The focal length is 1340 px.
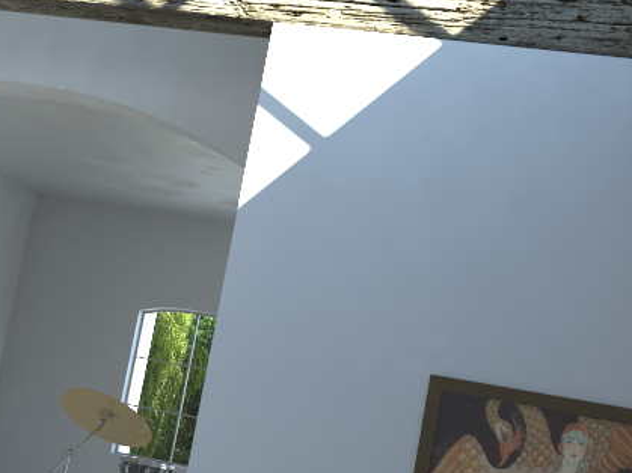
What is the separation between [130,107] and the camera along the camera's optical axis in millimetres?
5642

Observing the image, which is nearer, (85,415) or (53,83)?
(53,83)

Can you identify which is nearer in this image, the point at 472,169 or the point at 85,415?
the point at 472,169

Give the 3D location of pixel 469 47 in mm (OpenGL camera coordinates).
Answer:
(459, 566, -4044)

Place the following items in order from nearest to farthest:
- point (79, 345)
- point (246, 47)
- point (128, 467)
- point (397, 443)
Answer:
1. point (397, 443)
2. point (246, 47)
3. point (128, 467)
4. point (79, 345)

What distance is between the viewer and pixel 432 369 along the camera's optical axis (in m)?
3.89

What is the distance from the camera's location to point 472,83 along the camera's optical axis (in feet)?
13.2

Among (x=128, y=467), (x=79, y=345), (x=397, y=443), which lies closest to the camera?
(x=397, y=443)

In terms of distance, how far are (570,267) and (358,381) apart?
69 centimetres

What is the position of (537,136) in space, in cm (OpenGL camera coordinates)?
(65, 29, -395)

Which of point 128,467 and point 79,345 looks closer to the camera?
point 128,467

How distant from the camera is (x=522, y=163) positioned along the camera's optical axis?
3.95 metres

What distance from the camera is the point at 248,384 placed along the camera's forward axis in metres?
3.99

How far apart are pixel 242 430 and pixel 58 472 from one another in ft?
23.6

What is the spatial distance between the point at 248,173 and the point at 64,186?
6.70 m

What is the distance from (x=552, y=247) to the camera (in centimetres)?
388

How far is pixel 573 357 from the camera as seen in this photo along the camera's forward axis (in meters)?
3.81

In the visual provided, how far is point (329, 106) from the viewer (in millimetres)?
4102

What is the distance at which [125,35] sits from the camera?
5691 mm

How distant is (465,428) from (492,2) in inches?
50.5

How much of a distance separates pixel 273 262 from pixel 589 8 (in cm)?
120

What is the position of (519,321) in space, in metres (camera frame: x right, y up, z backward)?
(0.58, -0.24, -3.86)

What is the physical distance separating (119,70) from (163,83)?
0.21 metres
